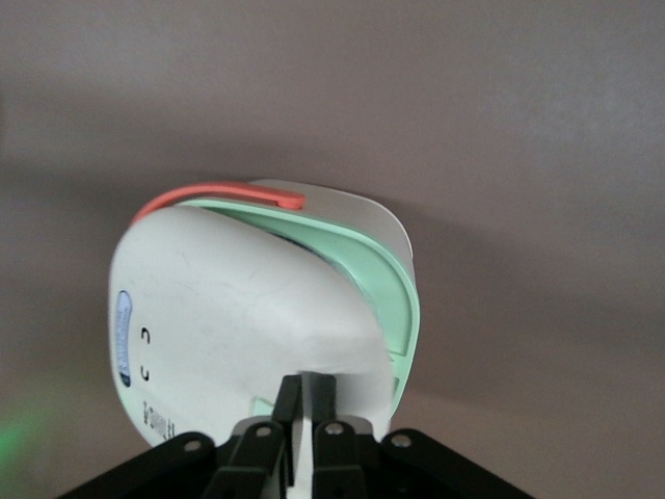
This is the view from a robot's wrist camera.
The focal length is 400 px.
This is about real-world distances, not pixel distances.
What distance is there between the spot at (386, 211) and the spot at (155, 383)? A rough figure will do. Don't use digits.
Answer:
twenty-two centimetres
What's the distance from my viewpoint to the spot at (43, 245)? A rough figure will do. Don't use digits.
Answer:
forty-six centimetres
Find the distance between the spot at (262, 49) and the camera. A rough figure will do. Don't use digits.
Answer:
thirty-six centimetres
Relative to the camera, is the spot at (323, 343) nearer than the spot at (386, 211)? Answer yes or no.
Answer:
yes
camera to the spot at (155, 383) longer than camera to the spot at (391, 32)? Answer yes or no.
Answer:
no
